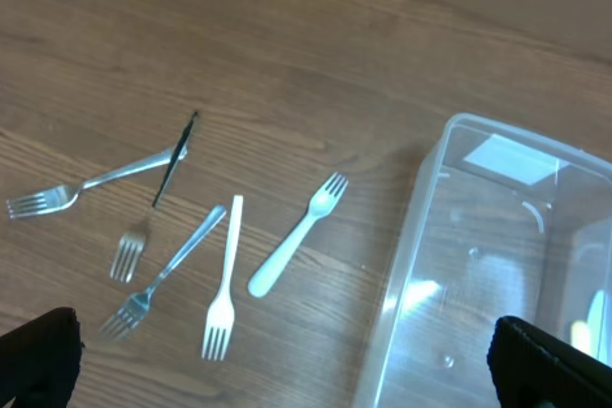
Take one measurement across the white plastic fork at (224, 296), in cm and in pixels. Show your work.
Real span ≈ 14.2 cm
Edges: (211, 359), (241, 220)
Span in the image = √((241 - 211)² + (359 - 220)²) = 142 px
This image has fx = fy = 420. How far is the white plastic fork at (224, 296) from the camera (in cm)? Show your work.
Depth = focal length × real span / span in the image = 420 × 14.2 / 142 = 42.0 cm
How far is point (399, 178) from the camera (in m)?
0.486
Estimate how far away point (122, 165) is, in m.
0.468
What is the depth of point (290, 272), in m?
0.446
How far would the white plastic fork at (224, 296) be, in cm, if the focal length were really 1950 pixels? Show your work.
Depth = focal length × real span / span in the image = 1950 × 14.2 / 142 = 195.0 cm
